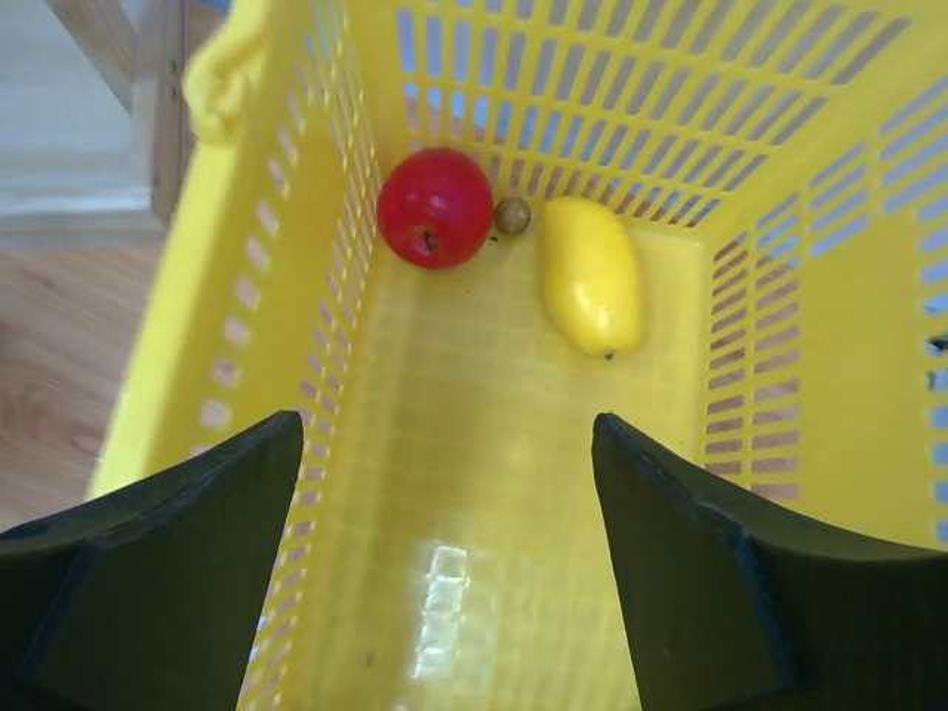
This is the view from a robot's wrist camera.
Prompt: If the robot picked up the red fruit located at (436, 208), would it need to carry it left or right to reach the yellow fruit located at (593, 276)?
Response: right

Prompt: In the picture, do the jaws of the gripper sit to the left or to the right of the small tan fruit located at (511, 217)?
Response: left

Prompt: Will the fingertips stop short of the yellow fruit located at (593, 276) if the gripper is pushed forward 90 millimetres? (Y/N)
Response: Y

